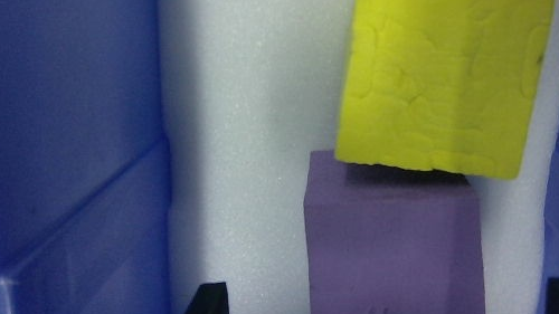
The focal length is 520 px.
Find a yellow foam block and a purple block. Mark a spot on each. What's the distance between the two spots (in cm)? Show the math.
Yellow foam block: pixel (447, 50), depth ≈ 15.6 cm
Purple block: pixel (392, 234), depth ≈ 17.0 cm
Offset across the image ≈ 6.1 cm
Depth offset = 17.0 - 15.6 = 1.4 cm
Total distance = sqrt(offset across the image^2 + depth offset^2) = sqrt(6.1^2 + 1.4^2) = 6.3 cm
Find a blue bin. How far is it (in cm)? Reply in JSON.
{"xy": [77, 184], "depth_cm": 15.8}
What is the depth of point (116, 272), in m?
0.185
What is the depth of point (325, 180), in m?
0.190
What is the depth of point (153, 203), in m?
0.214
